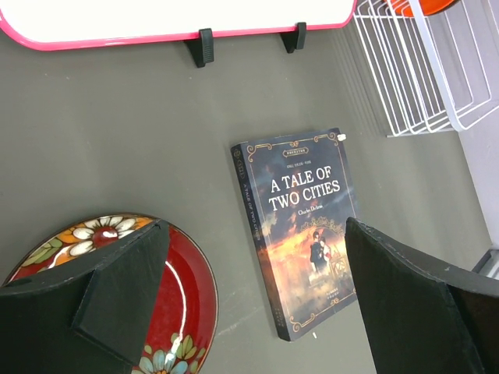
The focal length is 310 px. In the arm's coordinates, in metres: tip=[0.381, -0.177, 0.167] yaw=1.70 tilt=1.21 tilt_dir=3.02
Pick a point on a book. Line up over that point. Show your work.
Book: pixel (295, 181)
Going straight down, the gripper lands at: (163, 245)
Error right in the picture ≈ 0.135 m
Error up in the picture ≈ 0.075 m
Picture right, in the arm's axes = (cos(yaw), sin(yaw)) = (cos(1.70), sin(1.70)) = (-0.129, 0.992)
Picture up, in the arm's axes = (-sin(yaw), cos(yaw)) = (-0.992, -0.129)
Move = error right × picture right + error up × picture up = 0.135 × (-0.129, 0.992) + 0.075 × (-0.992, -0.129) = (-0.092, 0.124) m
Target = tip + move = (0.381, -0.177) + (-0.092, 0.124) = (0.289, -0.053) m
Length of the move = √((-0.092)² + 0.124²) = 0.154 m
Already lined up (within 0.02 m)? 0.154 ≥ 0.02, so no
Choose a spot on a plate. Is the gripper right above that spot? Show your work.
Plate: pixel (182, 325)
Going straight down, the gripper lands at: (163, 245)
Error right in the picture ≈ 0.021 m
Error up in the picture ≈ -0.067 m
Picture right, in the arm's axes = (cos(yaw), sin(yaw)) = (cos(1.70), sin(1.70)) = (-0.129, 0.992)
Picture up, in the arm's axes = (-sin(yaw), cos(yaw)) = (-0.992, -0.129)
Move = error right × picture right + error up × picture up = 0.021 × (-0.129, 0.992) + (-0.067) × (-0.992, -0.129) = (0.064, 0.029) m
Target = tip + move = (0.381, -0.177) + (0.064, 0.029) = (0.445, -0.148) m
Length of the move = √(0.064² + 0.029²) = 0.070 m
Lined up (within 0.02 m)? 0.070 ≥ 0.02, so no
